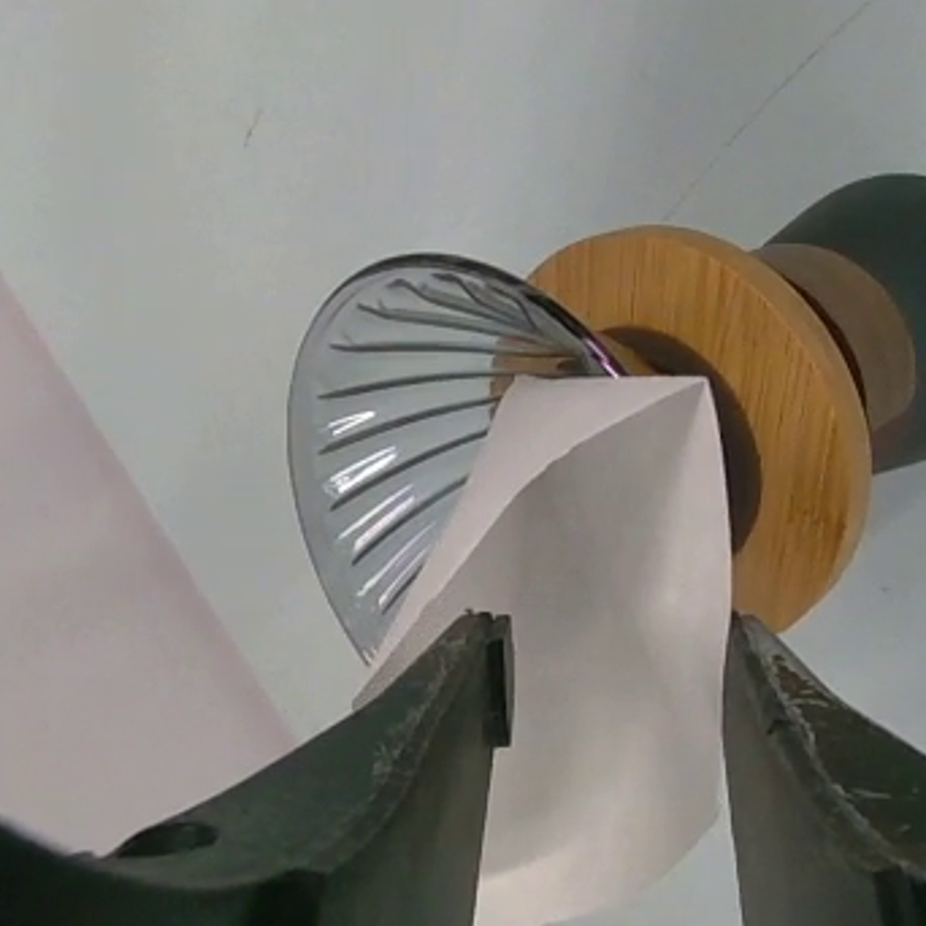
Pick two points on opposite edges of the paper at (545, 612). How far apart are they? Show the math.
True size ≈ 9.4 cm
Edges: (545, 383), (545, 924)
Size in the image = 924 − 383 = 541 px
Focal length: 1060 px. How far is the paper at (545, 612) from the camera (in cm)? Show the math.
Distance = focal length × true size / size in the image = 1060 × 9.4 / 541 = 18.4 cm
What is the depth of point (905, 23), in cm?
31.3
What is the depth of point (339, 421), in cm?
22.5
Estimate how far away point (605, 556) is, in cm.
17.1
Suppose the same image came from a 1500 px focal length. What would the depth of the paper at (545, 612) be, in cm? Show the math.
Distance = focal length × true size / size in the image = 1500 × 9.4 / 541 = 26.1 cm
